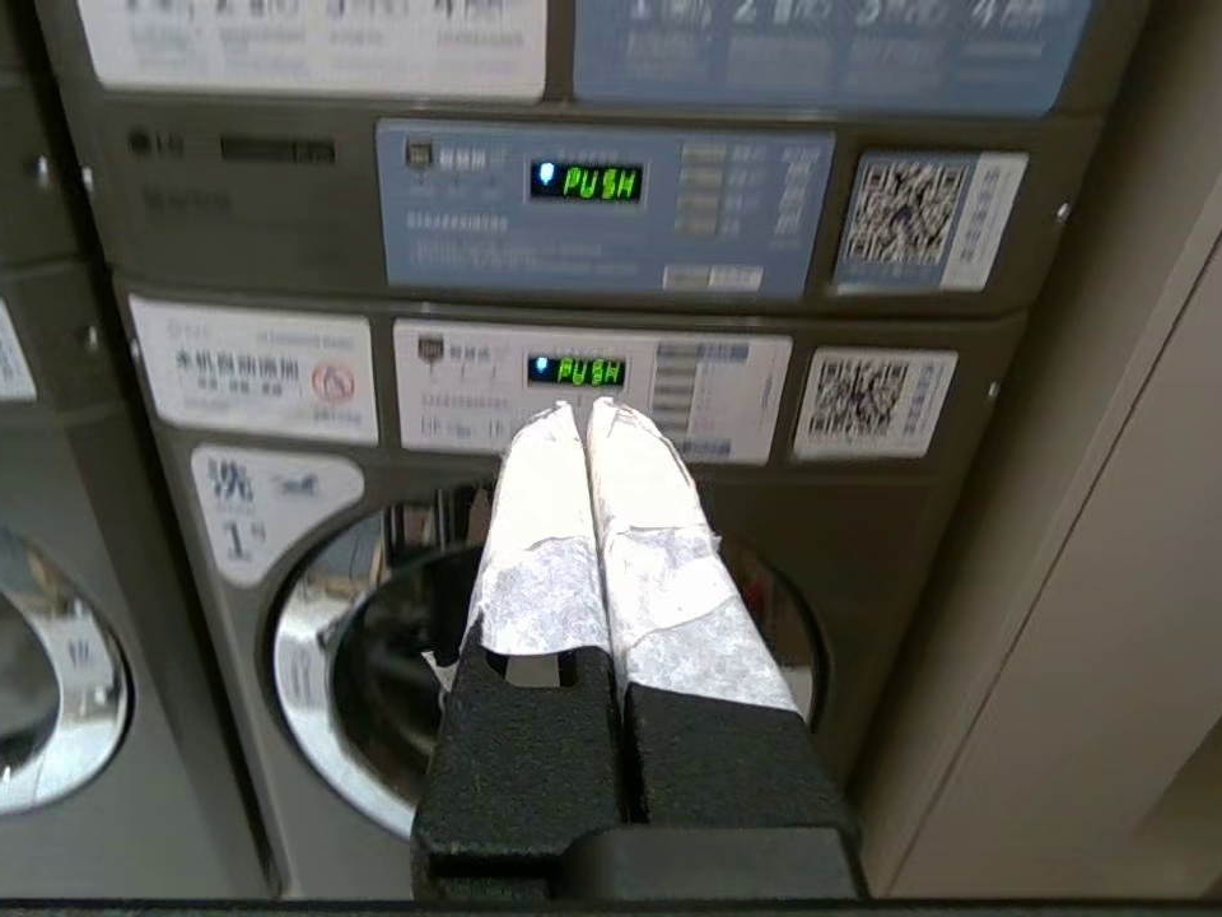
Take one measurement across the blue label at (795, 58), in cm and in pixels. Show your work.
True size ≈ 28.3 cm
Edge pixels: (575, 58), (1071, 58)
Size in pixels = 1071 - 575 = 496 px
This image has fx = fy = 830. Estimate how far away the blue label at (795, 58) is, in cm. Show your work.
Distance = focal length · true size / size in pixels = 830 · 28.3 / 496 = 47.4 cm
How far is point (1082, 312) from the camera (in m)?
0.590
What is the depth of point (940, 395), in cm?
60.2
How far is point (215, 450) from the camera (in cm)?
67.2
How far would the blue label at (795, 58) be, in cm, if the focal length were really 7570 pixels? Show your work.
Distance = focal length · true size / size in pixels = 7570 · 28.3 / 496 = 431.9 cm
